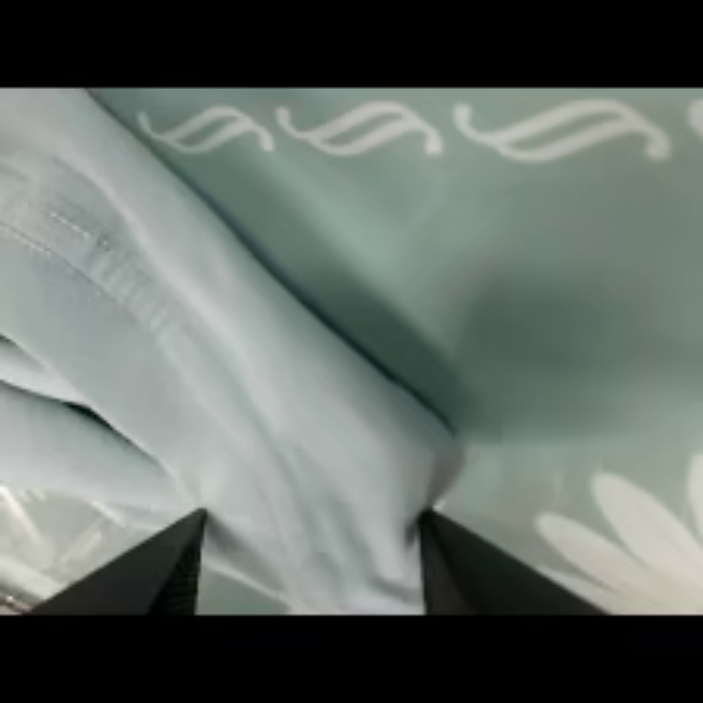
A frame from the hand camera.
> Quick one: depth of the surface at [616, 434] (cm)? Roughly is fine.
14 cm
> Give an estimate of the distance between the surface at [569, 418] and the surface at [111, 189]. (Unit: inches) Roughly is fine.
4 in
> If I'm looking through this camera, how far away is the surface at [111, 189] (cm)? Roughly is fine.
15 cm
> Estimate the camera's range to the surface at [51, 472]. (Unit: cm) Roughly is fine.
20 cm
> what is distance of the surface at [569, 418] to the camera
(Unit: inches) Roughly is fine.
6 in
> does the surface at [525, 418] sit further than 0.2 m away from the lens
no
